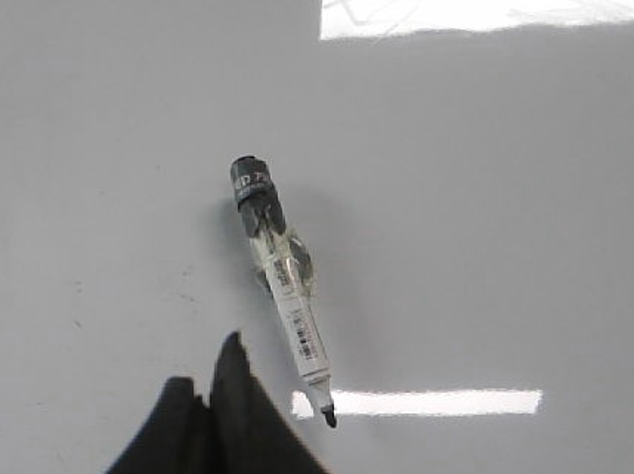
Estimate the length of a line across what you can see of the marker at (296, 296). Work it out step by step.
True size ≈ 11.5 cm
Edge pixels: (241, 158), (329, 377)
Apparent size = √((329 − 241)² + (377 − 158)²) = 236 px
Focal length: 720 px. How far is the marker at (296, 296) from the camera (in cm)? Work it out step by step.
Distance from the camera = focal length × true size / apparent size = 720 × 11.5 / 236 = 35.1 cm
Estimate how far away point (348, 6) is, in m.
0.41
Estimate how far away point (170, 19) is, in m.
0.41
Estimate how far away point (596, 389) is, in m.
0.35
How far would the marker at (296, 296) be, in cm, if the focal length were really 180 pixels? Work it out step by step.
Distance from the camera = focal length × true size / apparent size = 180 × 11.5 / 236 = 8.8 cm
